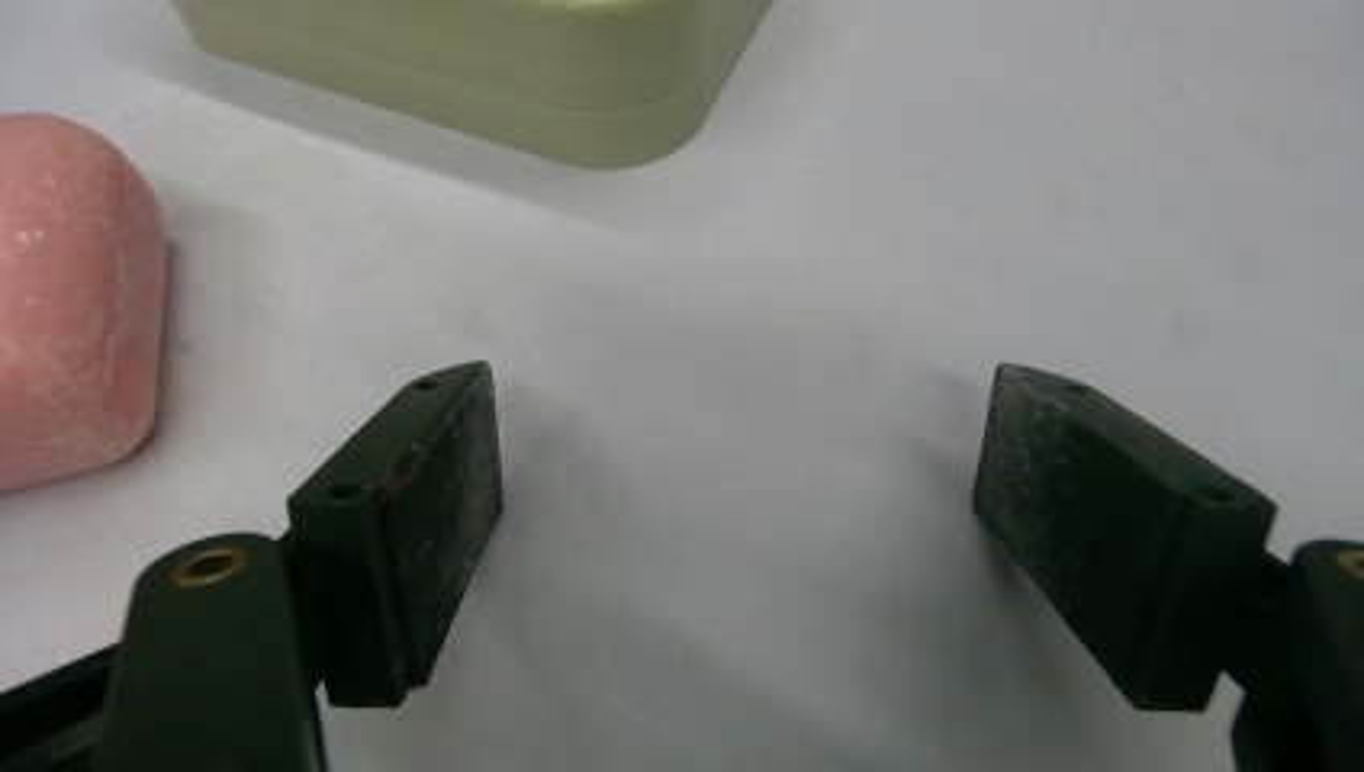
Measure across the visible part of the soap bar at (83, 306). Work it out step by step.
Physical size ≈ 5.3 cm
Edges: (83, 127), (83, 471)
Size in the image = 471 − 127 = 344 px
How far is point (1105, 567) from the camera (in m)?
0.070
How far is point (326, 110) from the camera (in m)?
0.142
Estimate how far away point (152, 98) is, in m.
0.144
